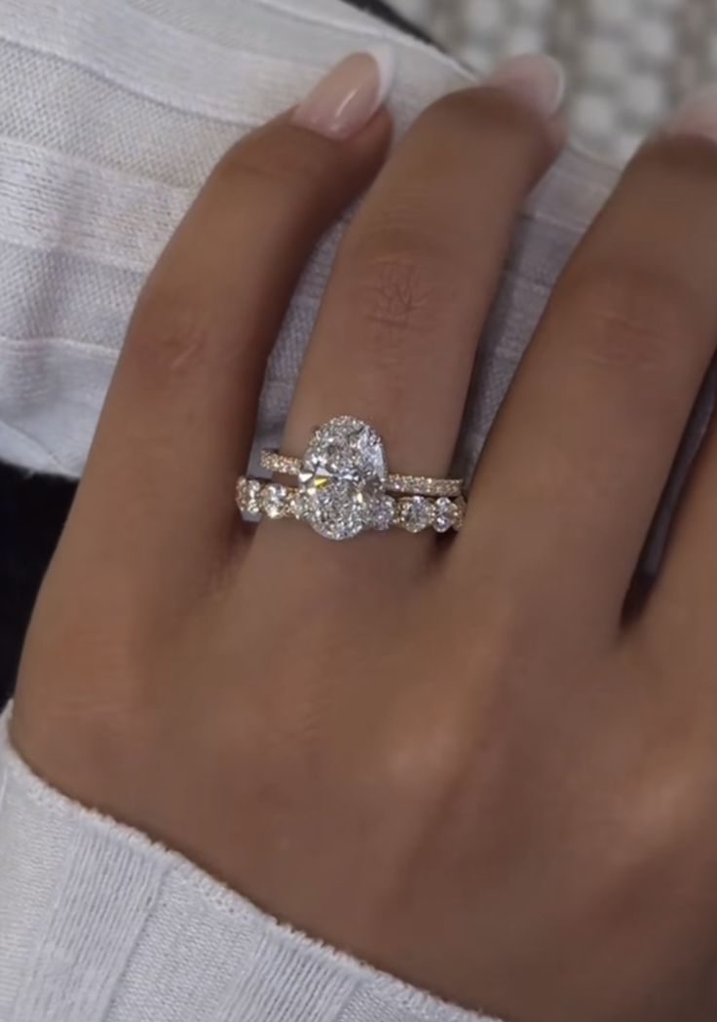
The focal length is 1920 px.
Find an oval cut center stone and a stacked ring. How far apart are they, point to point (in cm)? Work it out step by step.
Oval cut center stone: at (342, 477), depth: about 16.0 cm
Stacked ring: at (351, 487), depth: about 16.0 cm
Difference in the image plane: about 0.1 cm
Depth difference = 16.0 - 16.0 = 0.0 cm
Distance = sqrt(difference in the image plane^2 + depth difference^2) = sqrt(0.1^2 + 0.0^2) = 0.1 cm
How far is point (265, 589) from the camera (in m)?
0.167
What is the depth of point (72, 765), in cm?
17.0
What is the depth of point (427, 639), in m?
0.165
